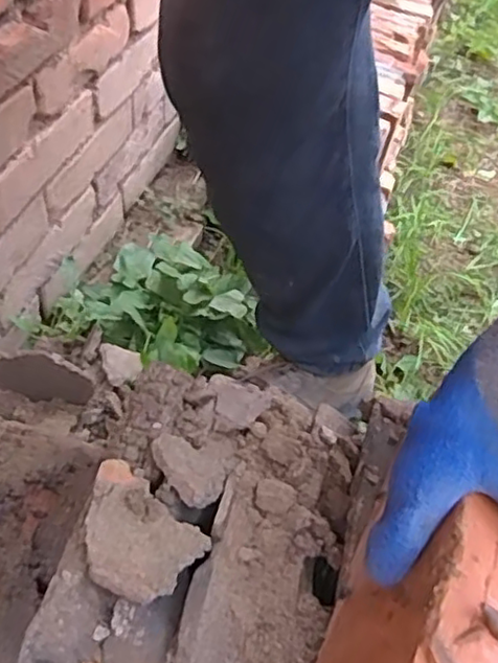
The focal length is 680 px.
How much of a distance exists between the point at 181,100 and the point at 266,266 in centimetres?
20.1

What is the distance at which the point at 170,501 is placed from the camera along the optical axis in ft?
1.29

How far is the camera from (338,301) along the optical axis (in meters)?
0.66

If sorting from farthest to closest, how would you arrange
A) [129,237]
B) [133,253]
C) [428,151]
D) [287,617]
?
[428,151]
[129,237]
[133,253]
[287,617]

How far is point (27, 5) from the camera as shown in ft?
2.19

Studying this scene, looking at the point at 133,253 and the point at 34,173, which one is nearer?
the point at 34,173

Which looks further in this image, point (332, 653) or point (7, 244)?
point (7, 244)

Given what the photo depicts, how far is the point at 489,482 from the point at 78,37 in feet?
2.34

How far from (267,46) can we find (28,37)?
1.044ft

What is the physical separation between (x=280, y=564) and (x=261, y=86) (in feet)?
1.08

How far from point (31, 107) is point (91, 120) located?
0.471ft

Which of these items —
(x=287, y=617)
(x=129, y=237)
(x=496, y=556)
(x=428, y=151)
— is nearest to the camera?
(x=496, y=556)

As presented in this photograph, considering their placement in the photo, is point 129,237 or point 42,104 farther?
point 129,237

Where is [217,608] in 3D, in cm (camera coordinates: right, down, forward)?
(-1.7, 14.7, 36.2)

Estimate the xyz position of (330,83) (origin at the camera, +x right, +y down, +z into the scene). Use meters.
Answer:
(0.061, -0.189, 0.525)

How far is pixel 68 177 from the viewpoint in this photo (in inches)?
33.19

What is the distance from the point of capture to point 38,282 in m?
0.84

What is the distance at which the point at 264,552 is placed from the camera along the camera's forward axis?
0.38 meters

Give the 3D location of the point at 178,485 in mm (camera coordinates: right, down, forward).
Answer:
(-41, 89, 391)

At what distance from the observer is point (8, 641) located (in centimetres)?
43.9

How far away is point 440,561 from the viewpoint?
25.5 centimetres

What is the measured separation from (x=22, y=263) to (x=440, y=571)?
0.65 metres

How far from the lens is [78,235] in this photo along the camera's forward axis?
90.9 centimetres
